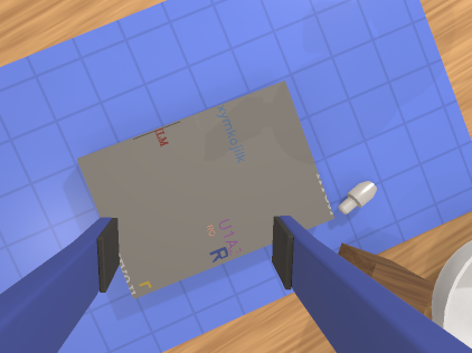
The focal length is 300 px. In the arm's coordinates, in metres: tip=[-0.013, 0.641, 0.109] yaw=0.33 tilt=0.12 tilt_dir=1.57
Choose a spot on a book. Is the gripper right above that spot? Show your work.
Book: at (206, 187)
Going straight down, the gripper lands at: (189, 193)
Gap right in the picture ≈ 0.012 m
Gap up in the picture ≈ 0.004 m
Picture right, in the arm's axes = (cos(yaw), sin(yaw)) = (cos(0.33), sin(0.33)) = (0.946, 0.324)
Picture up, in the arm's axes = (-sin(yaw), cos(yaw)) = (-0.324, 0.946)
Move = gap right * picture right + gap up * picture up = 0.012 * (0.946, 0.324) + 0.004 * (-0.324, 0.946) = (0.010, 0.008) m
Target = tip + move = (-0.013, 0.641) + (0.010, 0.008) = (-0.003, 0.649) m
Distance to move = sqrt(0.010^2 + 0.008^2) = 0.013 m
Lined up (within 0.02 m)? 0.013 < 0.02, so yes
